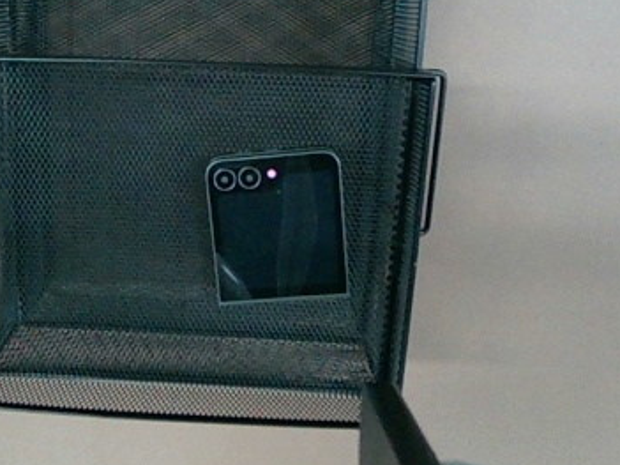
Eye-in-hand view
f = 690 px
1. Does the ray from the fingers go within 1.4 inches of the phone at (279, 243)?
no
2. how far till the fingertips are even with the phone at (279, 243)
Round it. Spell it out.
eight inches
